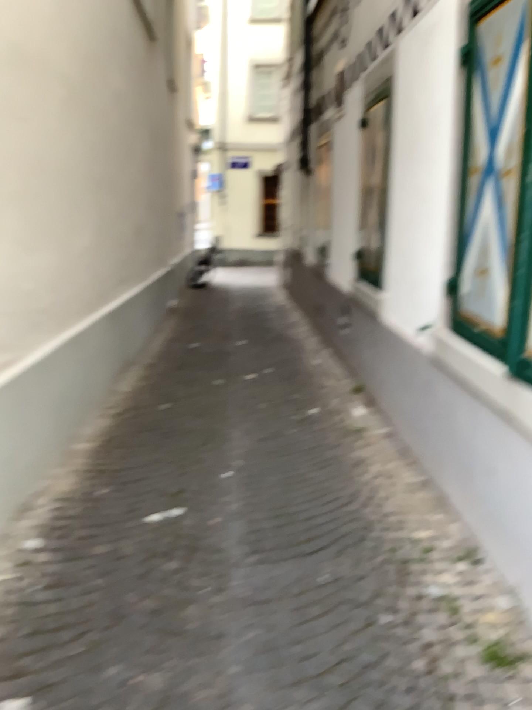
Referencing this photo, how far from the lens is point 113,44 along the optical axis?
15.6 feet

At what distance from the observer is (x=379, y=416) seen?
447 centimetres

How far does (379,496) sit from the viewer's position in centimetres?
320

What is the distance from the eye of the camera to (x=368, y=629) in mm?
2172

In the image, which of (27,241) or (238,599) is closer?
(238,599)

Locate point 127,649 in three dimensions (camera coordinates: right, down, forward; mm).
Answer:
(-480, 1016, 2057)

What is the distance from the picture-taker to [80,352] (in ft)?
13.0

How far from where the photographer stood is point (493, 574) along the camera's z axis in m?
2.40

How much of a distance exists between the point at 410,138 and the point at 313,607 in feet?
8.94

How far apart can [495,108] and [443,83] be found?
0.72m

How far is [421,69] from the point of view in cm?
340

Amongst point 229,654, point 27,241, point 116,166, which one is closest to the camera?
point 229,654

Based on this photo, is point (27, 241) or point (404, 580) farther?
point (27, 241)

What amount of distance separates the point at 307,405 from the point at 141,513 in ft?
6.74

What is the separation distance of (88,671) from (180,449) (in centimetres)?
195

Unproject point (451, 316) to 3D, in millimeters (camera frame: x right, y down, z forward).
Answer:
(887, -176, 2879)

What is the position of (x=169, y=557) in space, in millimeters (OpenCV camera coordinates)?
(-429, 894, 2619)

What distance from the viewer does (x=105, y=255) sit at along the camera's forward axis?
4.71 meters

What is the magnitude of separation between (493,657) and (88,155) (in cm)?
377

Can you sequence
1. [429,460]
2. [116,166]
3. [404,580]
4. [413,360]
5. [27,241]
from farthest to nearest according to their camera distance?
[116,166] → [413,360] → [429,460] → [27,241] → [404,580]

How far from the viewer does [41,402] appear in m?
3.22

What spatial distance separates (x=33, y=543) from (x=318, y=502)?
1404mm

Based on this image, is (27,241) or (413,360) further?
(413,360)
